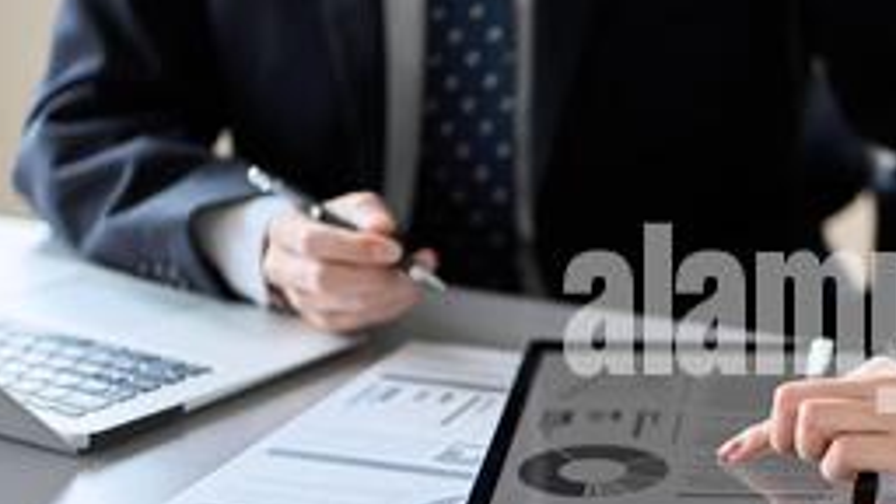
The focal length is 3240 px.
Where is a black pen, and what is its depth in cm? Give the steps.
Location: (334, 222)
Endpoints: (250, 169), (446, 292)
Size in pixels = sqrt((446 - 250)^2 + (292 - 169)^2) = 231 px
True size ≈ 14.8 cm
Depth = focal length * true size / size in pixels = 3240 * 14.8 / 231 = 207.6 cm
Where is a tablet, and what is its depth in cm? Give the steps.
Location: (649, 463)
Endpoints: (491, 446), (876, 488)
Size in pixels = sqrt((876 - 491)^2 + (488 - 446)^2) = 387 px
True size ≈ 20.6 cm
Depth = focal length * true size / size in pixels = 3240 * 20.6 / 387 = 172.5 cm
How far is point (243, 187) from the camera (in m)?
2.064
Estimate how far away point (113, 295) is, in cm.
205.8
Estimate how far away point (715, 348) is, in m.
1.927
